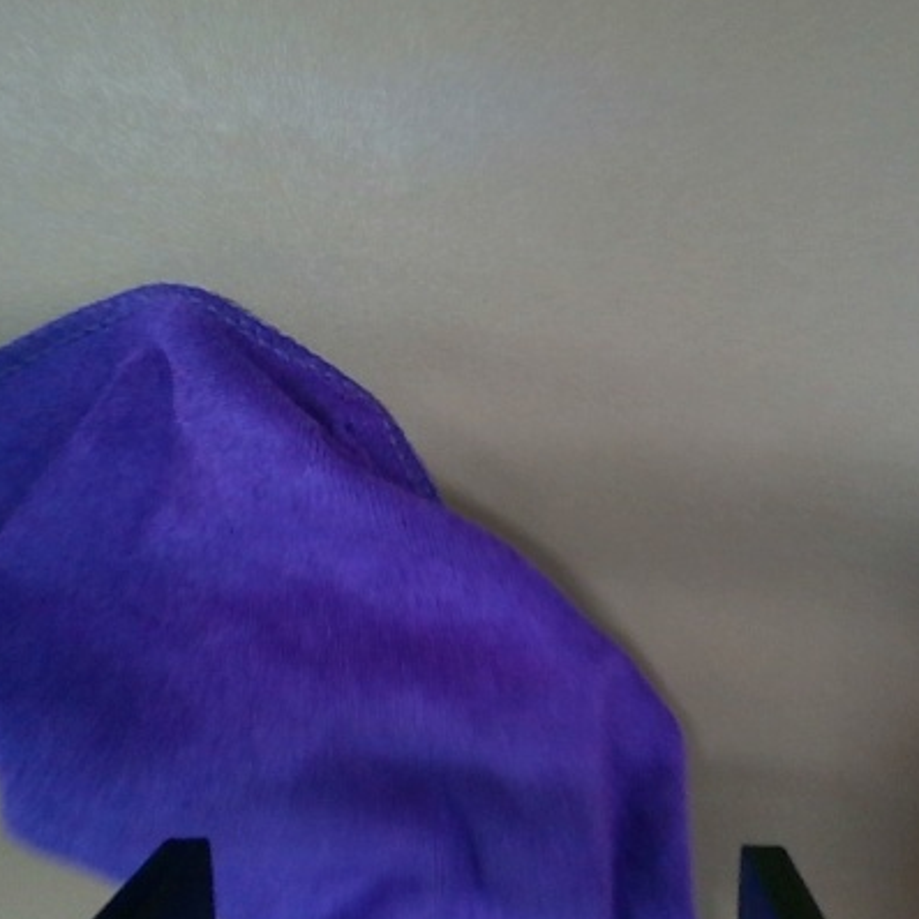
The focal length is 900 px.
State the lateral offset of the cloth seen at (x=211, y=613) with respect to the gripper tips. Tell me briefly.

It's 0.064 m left.

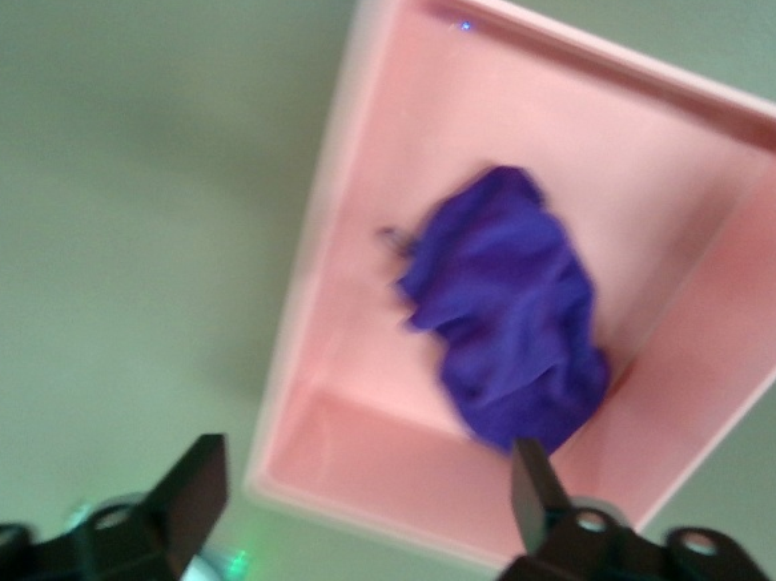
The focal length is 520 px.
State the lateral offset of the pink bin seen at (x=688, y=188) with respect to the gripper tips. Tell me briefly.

It's 0.188 m right.

